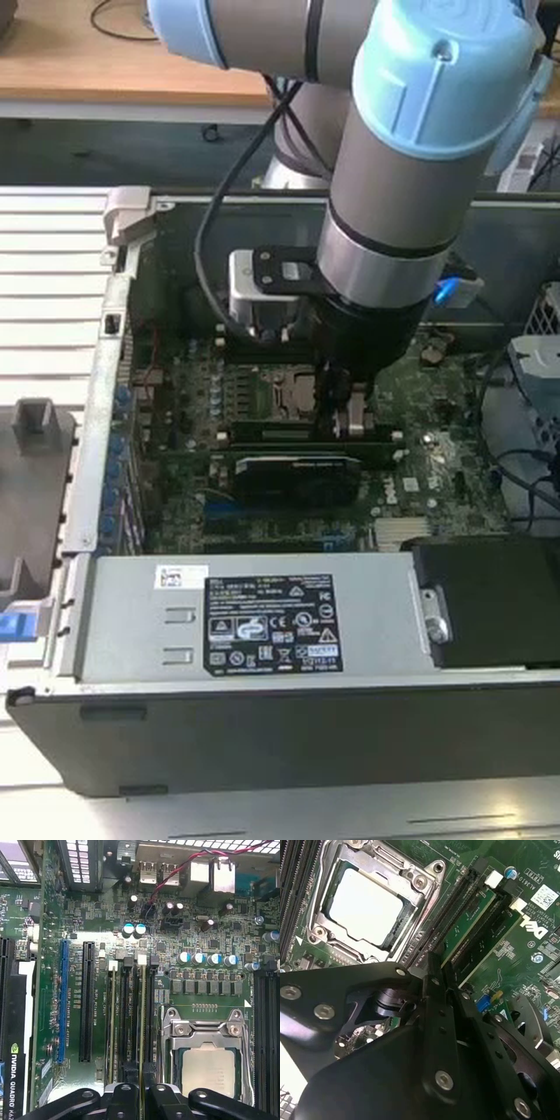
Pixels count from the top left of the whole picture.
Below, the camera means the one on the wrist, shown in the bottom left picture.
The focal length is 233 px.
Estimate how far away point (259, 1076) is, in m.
0.19
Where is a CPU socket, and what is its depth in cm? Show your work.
Position in the image: (207, 1058)
Opposite edges: (158, 1054), (249, 1057)
Size in the image = sqrt((249 - 158)**2 + (1057 - 1054)**2) = 91 px
Real size ~ 7.5 cm
Distance = focal length * real size / size in the image = 233 * 7.5 / 91 = 19.2 cm
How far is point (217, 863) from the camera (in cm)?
16.7
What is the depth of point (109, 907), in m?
0.19
